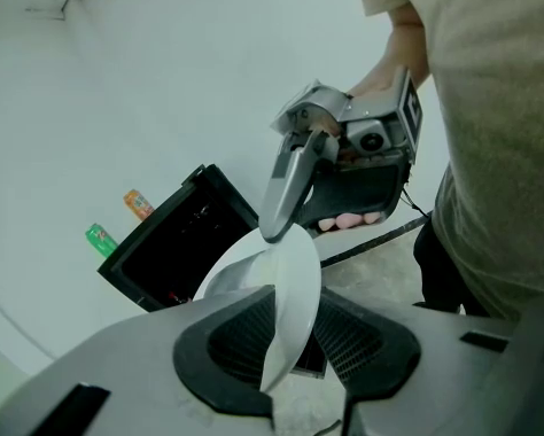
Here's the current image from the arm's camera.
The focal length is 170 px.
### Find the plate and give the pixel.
(295, 297)

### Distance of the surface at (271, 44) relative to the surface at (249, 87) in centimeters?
21.6

